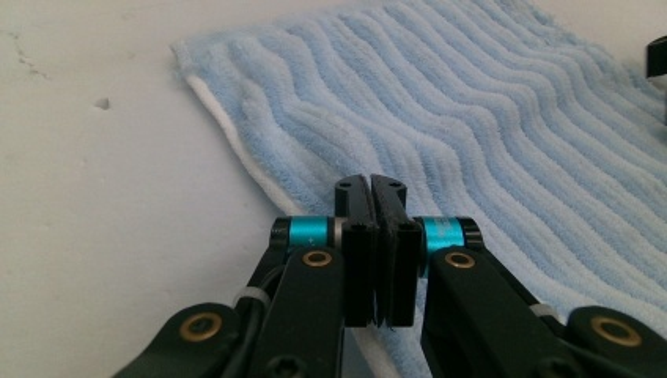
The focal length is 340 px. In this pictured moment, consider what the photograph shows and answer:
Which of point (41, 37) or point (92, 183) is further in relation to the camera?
point (41, 37)

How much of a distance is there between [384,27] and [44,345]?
0.219 meters

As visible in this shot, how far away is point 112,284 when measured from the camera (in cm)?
10.5

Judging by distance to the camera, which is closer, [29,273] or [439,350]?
[439,350]

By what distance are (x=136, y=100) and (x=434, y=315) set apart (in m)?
0.147

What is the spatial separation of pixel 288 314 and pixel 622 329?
5.5cm

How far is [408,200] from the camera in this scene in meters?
0.132

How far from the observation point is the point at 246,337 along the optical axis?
5.7 cm

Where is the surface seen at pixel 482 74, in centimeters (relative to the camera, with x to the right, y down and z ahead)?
(8.9, -6.8, 20.3)

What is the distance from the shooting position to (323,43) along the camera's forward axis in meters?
0.193

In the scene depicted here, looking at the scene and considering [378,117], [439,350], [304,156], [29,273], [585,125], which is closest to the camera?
[439,350]

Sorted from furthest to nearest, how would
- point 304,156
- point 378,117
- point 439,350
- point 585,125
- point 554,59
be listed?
point 554,59, point 585,125, point 378,117, point 304,156, point 439,350

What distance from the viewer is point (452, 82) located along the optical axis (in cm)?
19.4

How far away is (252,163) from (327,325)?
9.6cm

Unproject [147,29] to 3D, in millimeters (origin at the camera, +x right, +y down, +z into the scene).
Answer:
(-96, -83, 175)

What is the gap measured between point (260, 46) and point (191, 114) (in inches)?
2.36

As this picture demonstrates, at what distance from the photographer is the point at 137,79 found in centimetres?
15.5

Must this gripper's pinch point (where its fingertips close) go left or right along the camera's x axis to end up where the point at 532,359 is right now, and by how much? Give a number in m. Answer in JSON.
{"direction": "right", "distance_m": 0.019}

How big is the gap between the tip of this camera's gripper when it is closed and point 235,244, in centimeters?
4.6

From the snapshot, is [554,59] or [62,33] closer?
[62,33]

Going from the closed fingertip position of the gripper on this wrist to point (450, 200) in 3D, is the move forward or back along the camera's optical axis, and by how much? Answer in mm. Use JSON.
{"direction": "forward", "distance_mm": 30}

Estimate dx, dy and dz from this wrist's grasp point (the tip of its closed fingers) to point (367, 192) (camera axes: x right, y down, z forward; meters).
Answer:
(0.000, -0.006, -0.012)

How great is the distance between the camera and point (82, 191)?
0.121m

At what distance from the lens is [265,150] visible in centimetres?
14.4

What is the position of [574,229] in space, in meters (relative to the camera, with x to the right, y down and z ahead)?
(0.106, 0.018, 0.149)

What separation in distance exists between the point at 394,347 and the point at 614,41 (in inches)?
11.94

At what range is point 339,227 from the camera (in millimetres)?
85
